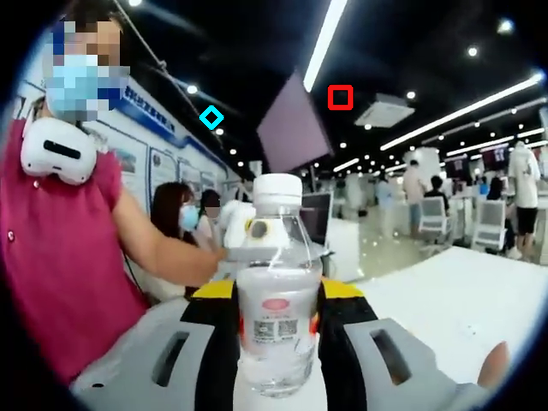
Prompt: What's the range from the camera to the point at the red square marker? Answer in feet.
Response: About 8.4 feet

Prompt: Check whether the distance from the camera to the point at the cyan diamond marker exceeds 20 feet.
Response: No

